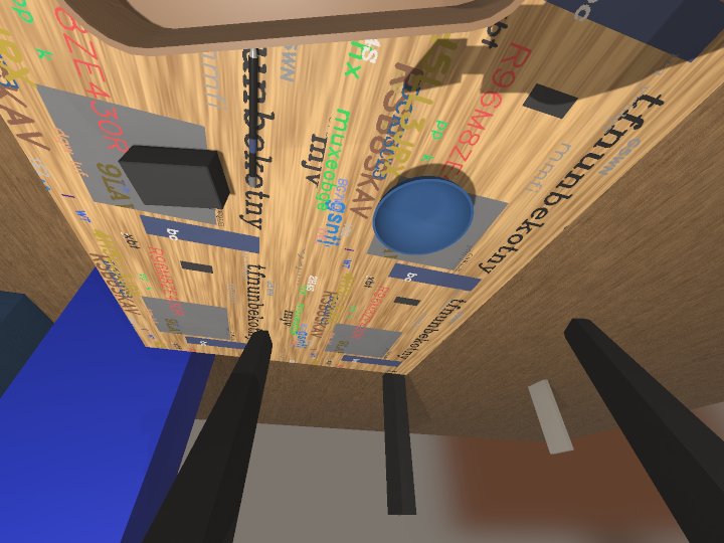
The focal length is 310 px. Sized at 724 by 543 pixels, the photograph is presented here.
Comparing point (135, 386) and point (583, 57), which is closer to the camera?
point (583, 57)

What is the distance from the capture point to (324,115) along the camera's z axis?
0.930 feet

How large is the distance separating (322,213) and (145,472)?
1015 millimetres

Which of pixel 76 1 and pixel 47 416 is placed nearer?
pixel 76 1

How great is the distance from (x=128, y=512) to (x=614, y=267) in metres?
2.068

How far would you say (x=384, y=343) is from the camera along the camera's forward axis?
0.654 metres

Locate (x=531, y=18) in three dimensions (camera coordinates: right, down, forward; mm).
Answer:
(127, -189, 228)

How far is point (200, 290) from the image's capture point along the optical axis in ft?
1.649

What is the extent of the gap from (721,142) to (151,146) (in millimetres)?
1543

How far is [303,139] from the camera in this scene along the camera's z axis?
0.302 meters

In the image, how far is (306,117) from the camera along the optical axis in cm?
28.5

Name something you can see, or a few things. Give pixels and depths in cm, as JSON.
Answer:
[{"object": "bowl", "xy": [422, 215], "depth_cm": 37.2}, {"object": "block", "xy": [176, 176], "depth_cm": 29.8}, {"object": "pen", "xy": [252, 114], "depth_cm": 27.6}]

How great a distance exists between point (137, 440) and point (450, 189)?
1150mm

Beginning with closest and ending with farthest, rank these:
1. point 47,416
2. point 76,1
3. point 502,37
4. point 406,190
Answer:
point 76,1, point 502,37, point 406,190, point 47,416

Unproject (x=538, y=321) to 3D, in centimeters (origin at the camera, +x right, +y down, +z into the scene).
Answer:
(107.7, 30.4, 186.4)

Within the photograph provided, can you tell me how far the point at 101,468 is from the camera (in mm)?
868

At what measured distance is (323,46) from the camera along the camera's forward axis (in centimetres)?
24.2

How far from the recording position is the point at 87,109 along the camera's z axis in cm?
28.0
